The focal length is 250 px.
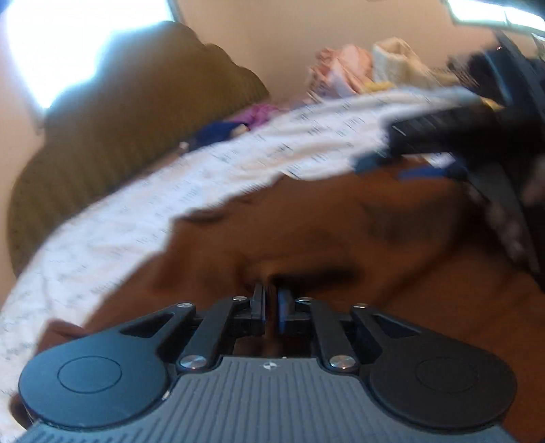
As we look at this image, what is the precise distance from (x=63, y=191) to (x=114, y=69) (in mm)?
618

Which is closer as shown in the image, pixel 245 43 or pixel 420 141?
pixel 420 141

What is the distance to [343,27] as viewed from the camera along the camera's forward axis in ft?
4.708

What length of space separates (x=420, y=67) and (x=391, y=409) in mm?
839

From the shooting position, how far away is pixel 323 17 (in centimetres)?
143.6

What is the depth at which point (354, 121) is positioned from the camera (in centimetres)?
43.4

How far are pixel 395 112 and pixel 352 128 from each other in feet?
0.321

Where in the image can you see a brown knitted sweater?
(306, 222)

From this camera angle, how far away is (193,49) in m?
1.253

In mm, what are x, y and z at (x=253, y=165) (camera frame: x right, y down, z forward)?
(-24, -99, 386)

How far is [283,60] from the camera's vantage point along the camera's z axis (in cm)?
180.2

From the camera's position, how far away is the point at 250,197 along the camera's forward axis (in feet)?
1.004

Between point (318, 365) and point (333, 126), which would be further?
point (333, 126)

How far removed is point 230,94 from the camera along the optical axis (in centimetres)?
158.2

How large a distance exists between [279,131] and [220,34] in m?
1.662

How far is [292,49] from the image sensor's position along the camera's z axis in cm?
171.3

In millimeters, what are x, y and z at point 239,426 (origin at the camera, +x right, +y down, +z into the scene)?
(-6, 40, 39)

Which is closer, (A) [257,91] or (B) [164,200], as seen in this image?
(B) [164,200]
